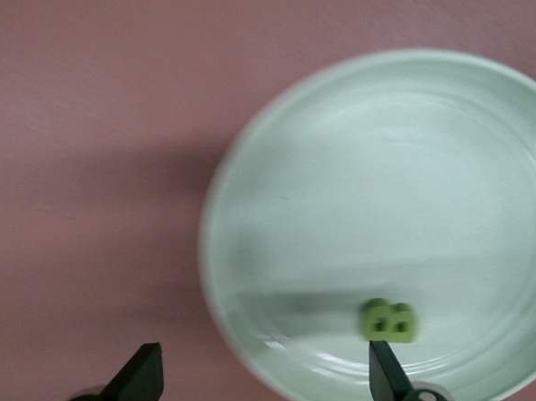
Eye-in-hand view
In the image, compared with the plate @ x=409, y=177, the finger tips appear lower.
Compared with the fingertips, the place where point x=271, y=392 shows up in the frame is lower.
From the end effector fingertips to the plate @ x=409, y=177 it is 0.110 m.
